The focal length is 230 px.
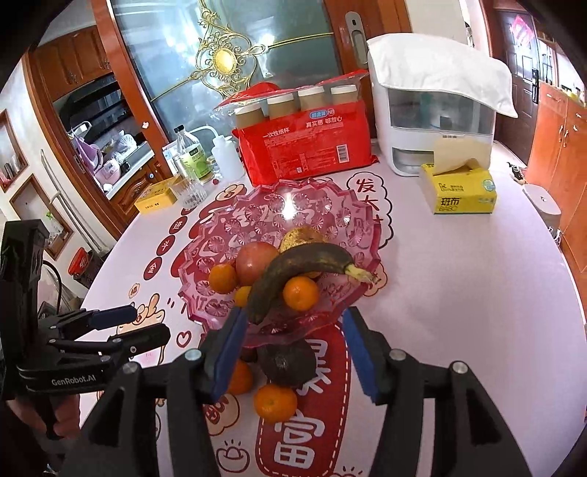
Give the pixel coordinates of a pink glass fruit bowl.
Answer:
(330, 205)

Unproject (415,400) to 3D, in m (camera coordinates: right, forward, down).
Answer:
(0.038, 0.052, 0.047)

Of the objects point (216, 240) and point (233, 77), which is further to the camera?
point (233, 77)

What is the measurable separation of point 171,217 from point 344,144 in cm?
48.2

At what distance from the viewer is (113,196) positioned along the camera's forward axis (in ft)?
3.560

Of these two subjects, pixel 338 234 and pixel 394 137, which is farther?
pixel 394 137

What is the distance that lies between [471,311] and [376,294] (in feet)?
0.447

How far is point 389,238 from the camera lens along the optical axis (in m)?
0.326

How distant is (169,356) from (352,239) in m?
0.323

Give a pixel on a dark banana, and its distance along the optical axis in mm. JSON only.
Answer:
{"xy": [293, 267], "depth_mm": 241}

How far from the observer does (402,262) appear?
0.293 metres

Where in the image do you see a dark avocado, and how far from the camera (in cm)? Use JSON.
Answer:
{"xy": [285, 361], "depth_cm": 20.0}

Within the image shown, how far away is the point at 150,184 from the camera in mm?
1413

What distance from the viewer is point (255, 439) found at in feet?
0.613

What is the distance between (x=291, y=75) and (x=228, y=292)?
0.546m

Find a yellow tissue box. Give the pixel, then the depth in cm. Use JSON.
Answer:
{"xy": [459, 189], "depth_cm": 28.5}

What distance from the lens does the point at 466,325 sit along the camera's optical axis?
0.679ft

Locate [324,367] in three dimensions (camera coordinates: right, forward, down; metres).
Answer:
(0.034, 0.232, 0.131)

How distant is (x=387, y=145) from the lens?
38.1cm

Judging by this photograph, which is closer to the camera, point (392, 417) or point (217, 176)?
point (392, 417)

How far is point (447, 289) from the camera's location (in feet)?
0.804
